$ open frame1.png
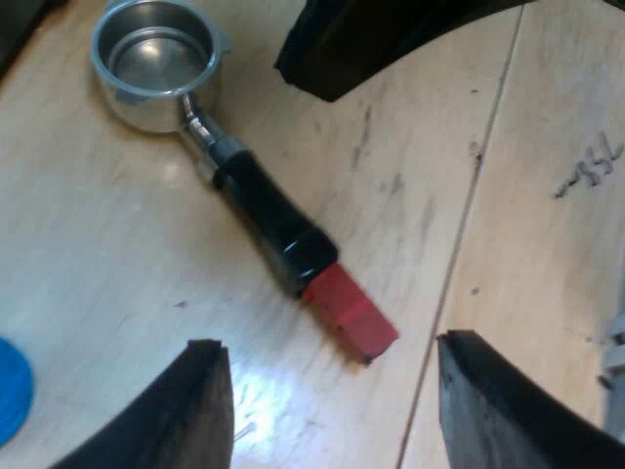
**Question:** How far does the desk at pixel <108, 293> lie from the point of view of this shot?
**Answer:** 27 centimeters

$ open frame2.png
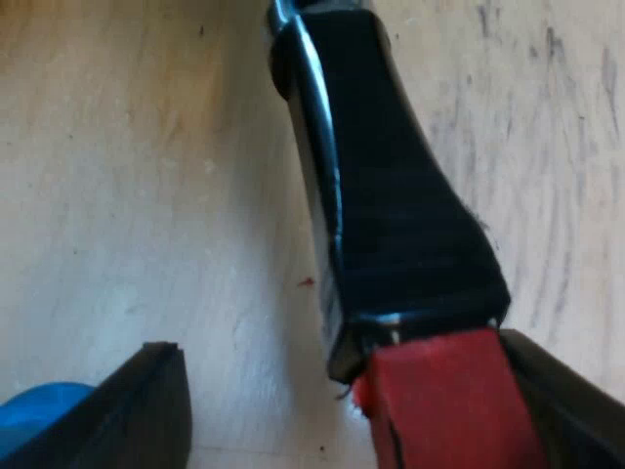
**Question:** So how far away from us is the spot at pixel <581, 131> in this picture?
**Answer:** 22 centimeters

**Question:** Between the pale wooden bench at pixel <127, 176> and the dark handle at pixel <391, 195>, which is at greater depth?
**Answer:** the pale wooden bench

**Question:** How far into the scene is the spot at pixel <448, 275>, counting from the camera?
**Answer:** 9 centimeters

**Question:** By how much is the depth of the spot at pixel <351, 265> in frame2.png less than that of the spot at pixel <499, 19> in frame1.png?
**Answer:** 30 centimeters

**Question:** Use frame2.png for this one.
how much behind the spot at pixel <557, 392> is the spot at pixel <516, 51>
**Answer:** 14 centimeters

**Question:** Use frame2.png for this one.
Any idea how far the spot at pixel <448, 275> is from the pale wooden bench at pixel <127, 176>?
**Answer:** 14 centimeters

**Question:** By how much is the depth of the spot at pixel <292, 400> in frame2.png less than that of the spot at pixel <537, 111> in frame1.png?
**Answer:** 19 centimeters

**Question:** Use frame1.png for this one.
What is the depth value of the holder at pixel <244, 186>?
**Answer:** 28 centimeters

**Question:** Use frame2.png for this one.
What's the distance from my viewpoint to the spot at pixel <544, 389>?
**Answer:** 9 centimeters

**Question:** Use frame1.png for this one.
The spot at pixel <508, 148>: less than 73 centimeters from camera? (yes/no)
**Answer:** yes

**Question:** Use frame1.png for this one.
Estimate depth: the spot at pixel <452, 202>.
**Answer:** 34 centimeters

